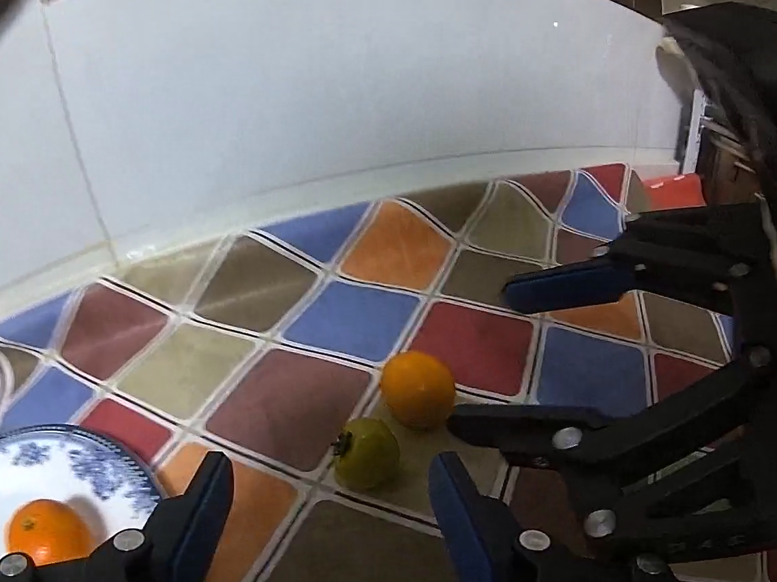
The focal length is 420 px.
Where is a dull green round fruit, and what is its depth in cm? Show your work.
Location: (367, 450)
Edge pixels: (364, 417), (369, 488)
Apparent size = √((369 − 364)² + (488 − 417)²) = 71 px
Physical size ≈ 3.0 cm
Depth = focal length × physical size ÷ apparent size = 420 × 3.0 ÷ 71 = 17.7 cm
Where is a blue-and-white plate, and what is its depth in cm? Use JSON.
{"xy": [68, 463], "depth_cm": 18.2}
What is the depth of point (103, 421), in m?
0.216
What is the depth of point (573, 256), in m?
0.299
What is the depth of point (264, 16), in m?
0.207
